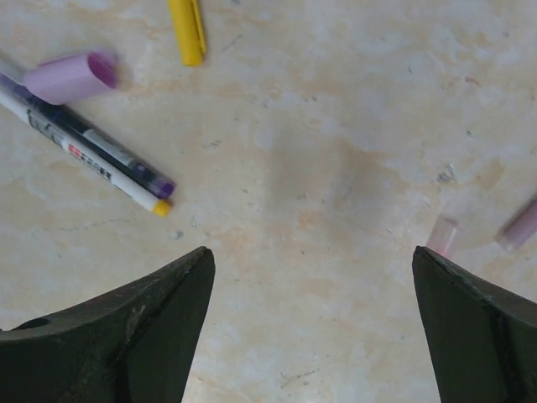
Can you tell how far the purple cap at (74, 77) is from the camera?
Around 19.0 cm.
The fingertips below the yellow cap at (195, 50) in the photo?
Yes.
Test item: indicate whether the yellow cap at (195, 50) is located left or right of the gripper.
Looks like left.
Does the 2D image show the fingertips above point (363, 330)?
Yes.
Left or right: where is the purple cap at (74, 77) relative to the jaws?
Looks like left.
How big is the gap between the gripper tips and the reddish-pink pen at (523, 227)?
roughly 14.1 cm
